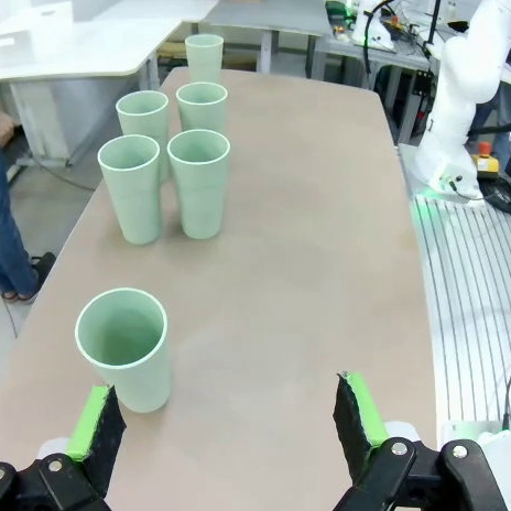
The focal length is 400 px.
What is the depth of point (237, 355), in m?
0.528
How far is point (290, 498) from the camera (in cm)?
41.1
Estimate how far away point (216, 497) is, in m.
0.415
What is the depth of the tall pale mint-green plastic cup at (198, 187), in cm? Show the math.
Real size: about 17.4 cm
Edge pixels: (198, 130), (198, 238)
Size in pixels = 238 - 130 = 108 px
Depth = focal length * real size / size in pixels = 400 * 17.4 / 108 = 64.4 cm
